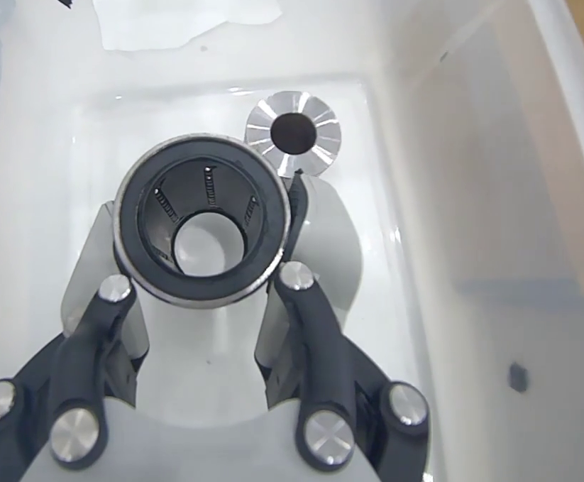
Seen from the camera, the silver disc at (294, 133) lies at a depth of 136 mm.
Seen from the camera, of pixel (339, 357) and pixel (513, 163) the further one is pixel (513, 163).
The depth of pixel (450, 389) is 173 mm.
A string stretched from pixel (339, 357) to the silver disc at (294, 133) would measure 90 mm.
